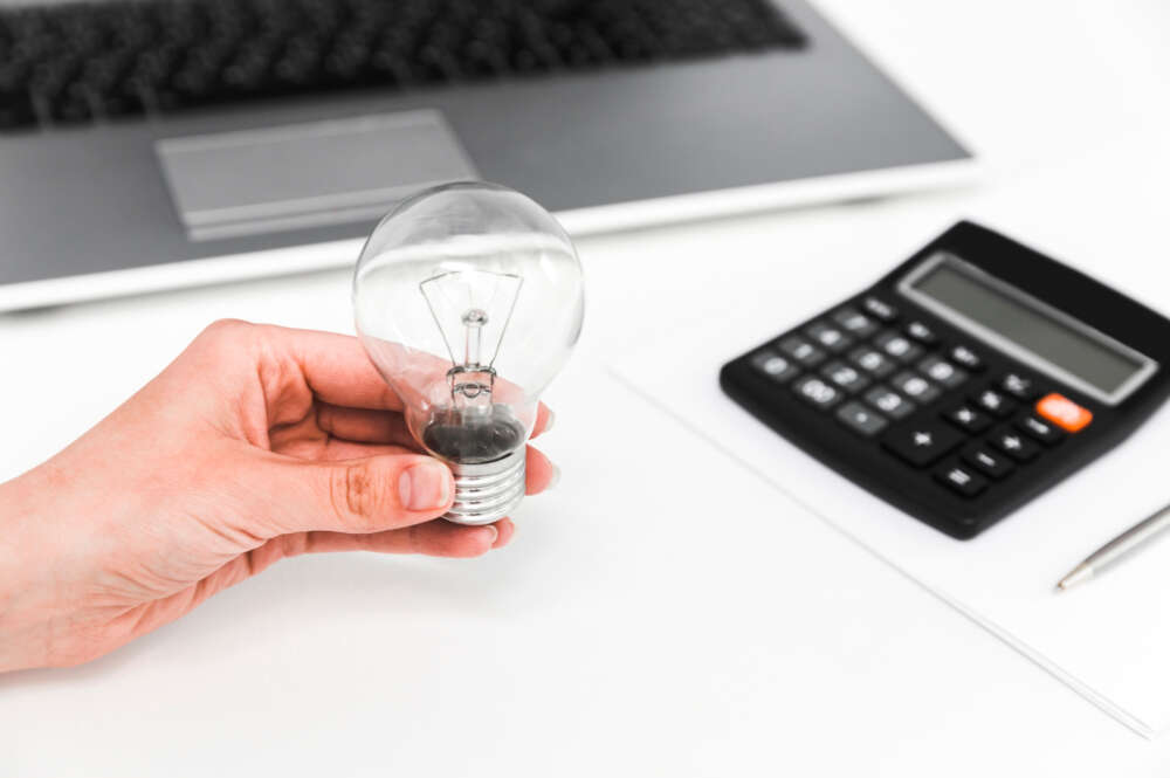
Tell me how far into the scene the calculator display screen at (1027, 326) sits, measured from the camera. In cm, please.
56.8 cm.
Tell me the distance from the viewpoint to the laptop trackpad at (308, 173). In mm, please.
621 mm.
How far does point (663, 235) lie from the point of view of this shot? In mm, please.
639 mm.
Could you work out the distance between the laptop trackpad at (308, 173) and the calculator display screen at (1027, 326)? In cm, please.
23.0 cm.
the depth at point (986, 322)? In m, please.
0.570 m.
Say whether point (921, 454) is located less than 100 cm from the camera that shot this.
Yes.
